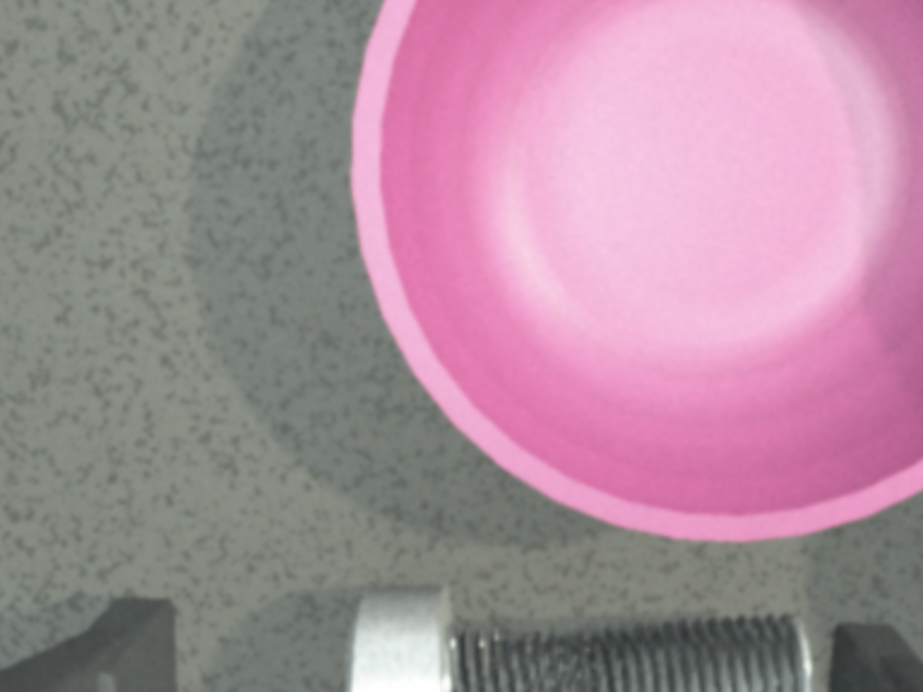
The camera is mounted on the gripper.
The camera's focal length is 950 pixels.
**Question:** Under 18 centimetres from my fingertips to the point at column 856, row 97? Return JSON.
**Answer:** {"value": true}

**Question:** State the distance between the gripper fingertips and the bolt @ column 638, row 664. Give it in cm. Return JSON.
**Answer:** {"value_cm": 1.9}

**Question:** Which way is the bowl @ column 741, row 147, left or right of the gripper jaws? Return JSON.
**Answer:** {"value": "right"}

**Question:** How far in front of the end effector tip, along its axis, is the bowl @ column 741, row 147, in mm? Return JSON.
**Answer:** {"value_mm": 7}

